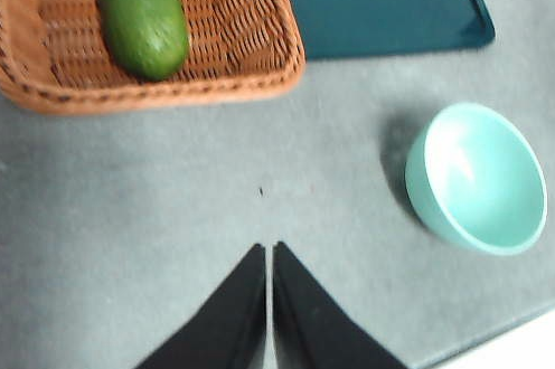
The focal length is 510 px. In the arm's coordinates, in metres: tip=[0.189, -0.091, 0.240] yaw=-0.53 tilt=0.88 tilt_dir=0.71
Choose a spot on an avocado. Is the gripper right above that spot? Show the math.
Avocado: at (141, 3)
Spot straight below the gripper: (138, 338)
Offset right in the picture ≈ -0.029 m
Offset up in the picture ≈ 0.189 m
Picture right, in the arm's axes = (cos(yaw), sin(yaw)) = (cos(-0.53), sin(-0.53)) = (0.863, -0.506)
Picture up, in the arm's axes = (-sin(yaw), cos(yaw)) = (0.506, 0.863)
Move = offset right × picture right + offset up × picture up = -0.029 × (0.863, -0.506) + 0.189 × (0.506, 0.863) = (0.071, 0.178) m
New position = tip + move = (0.189, -0.091) + (0.071, 0.178) = (0.260, 0.087) m
Length of the move = √(0.071² + 0.178²) = 0.192 m
Lined up (within 0.02 m)? 0.192 ≥ 0.02, so no
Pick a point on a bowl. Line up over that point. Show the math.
Bowl: at (474, 173)
Spot straight below the gripper: (138, 338)
Offset right in the picture ≈ 0.289 m
Offset up in the picture ≈ 0.150 m
Picture right, in the arm's axes = (cos(yaw), sin(yaw)) = (cos(-0.53), sin(-0.53)) = (0.863, -0.506)
Picture up, in the arm's axes = (-sin(yaw), cos(yaw)) = (0.506, 0.863)
Move = offset right × picture right + offset up × picture up = 0.289 × (0.863, -0.506) + 0.150 × (0.506, 0.863) = (0.325, -0.017) m
New position = tip + move = (0.189, -0.091) + (0.325, -0.017) = (0.514, -0.108) m
Length of the move = √(0.325² + (-0.017)²) = 0.325 m
Lined up already (within 0.02 m)? 0.325 ≥ 0.02, so no
